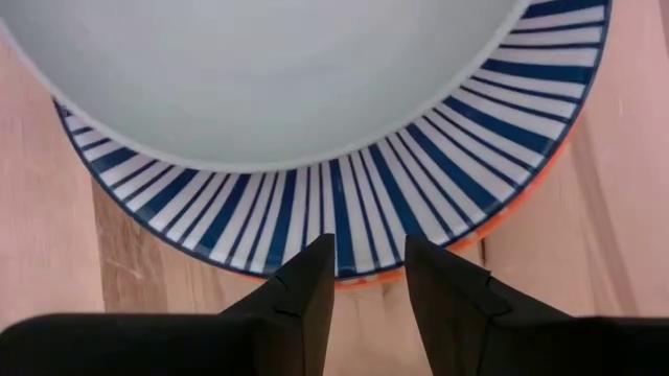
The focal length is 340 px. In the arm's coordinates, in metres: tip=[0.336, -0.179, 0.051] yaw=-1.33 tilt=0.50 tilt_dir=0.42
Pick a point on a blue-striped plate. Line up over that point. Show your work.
Blue-striped plate: at (345, 213)
Spot straight below the gripper: (369, 249)
Gap right in the picture ≈ -0.009 m
Gap up in the picture ≈ 0.014 m
Picture right, in the arm's axes = (cos(yaw), sin(yaw)) = (cos(-1.33), sin(-1.33)) = (0.238, -0.971)
Picture up, in the arm's axes = (-sin(yaw), cos(yaw)) = (0.971, 0.238)
Move = gap right · picture right + gap up · picture up = -0.009 · (0.238, -0.971) + 0.014 · (0.971, 0.238) = (0.011, 0.012) m
New position = tip + move = (0.336, -0.179) + (0.011, 0.012) = (0.347, -0.167) m
Distance to move = √(0.011² + 0.012²) = 0.016 m
Lined up before the move (within 0.02 m)? 0.016 < 0.02, so yes
